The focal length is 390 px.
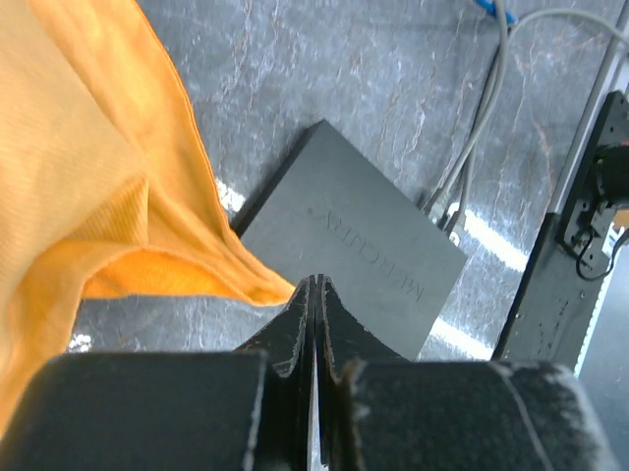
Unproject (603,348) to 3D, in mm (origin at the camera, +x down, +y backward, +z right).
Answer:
(128, -435, 324)

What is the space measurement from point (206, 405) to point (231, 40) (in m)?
0.254

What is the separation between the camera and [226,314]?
0.242 metres

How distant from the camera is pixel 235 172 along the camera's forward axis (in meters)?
0.243

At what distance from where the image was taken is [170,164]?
216mm

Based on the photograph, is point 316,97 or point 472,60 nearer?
point 316,97

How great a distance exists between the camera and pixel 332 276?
0.248m

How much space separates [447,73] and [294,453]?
0.331 metres

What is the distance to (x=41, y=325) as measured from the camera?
0.182m

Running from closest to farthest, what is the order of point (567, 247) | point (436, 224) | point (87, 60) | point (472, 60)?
point (87, 60) → point (436, 224) → point (472, 60) → point (567, 247)

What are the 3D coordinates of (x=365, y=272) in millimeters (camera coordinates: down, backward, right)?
(24, -259, 30)

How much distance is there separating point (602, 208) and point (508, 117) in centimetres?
15.9

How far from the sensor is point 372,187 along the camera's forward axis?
260 millimetres

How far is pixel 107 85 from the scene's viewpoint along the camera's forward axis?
193 millimetres

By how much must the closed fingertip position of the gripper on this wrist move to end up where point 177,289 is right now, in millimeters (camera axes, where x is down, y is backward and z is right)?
(11, -65, -78)

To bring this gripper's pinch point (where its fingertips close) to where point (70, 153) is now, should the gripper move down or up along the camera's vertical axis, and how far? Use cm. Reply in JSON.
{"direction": "up", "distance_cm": 5.0}

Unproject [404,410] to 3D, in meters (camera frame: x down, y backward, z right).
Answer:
(0.014, -0.031, 0.007)

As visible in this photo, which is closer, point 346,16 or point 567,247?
point 346,16

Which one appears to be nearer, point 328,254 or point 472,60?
point 328,254

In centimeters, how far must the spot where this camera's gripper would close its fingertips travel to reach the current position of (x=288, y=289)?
7.5

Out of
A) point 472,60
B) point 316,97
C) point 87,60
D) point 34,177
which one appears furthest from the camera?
point 472,60

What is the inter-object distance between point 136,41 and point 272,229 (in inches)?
4.98

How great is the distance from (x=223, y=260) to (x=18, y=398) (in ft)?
0.393

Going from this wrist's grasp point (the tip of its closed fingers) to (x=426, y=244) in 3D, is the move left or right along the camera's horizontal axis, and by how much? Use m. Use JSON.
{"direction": "right", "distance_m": 0.079}

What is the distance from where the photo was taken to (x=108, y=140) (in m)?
0.165

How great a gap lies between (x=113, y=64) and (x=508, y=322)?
0.377 meters

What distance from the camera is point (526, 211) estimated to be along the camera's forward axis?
1.227 ft
